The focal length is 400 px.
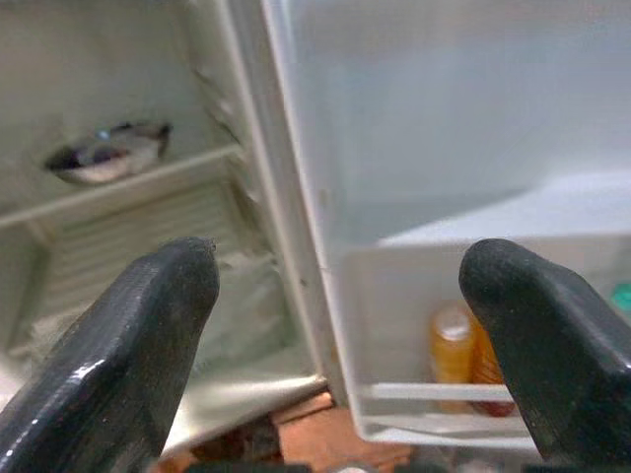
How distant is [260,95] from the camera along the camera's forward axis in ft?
1.264

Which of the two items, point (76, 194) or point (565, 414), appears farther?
point (76, 194)

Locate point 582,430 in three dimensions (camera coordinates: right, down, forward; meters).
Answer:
(0.043, 0.031, 0.064)

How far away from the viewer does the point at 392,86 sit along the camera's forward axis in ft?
1.109

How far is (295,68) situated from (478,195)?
222mm

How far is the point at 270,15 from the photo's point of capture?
25.0 centimetres

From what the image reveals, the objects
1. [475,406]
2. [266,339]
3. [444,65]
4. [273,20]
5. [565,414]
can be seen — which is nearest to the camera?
[565,414]

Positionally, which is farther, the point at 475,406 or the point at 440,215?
the point at 475,406

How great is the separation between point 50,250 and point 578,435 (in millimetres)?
830

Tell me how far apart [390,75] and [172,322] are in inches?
12.28

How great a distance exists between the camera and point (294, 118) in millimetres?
285

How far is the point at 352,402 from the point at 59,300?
455 mm

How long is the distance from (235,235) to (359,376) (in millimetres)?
299

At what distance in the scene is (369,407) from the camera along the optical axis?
0.519m

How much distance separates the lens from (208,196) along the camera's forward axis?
0.761m

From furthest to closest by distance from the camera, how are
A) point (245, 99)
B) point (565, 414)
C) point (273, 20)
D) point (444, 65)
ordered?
1. point (245, 99)
2. point (444, 65)
3. point (273, 20)
4. point (565, 414)

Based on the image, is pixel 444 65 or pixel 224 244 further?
pixel 224 244

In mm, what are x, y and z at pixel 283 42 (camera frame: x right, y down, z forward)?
(-21, -127, 258)

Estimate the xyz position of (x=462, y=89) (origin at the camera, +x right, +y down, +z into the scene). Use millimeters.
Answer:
(125, -126, 335)

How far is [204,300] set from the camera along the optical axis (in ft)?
0.310

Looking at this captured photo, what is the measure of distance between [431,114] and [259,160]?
0.195 meters

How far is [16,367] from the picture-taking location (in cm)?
55.0

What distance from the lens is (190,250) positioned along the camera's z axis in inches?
3.37
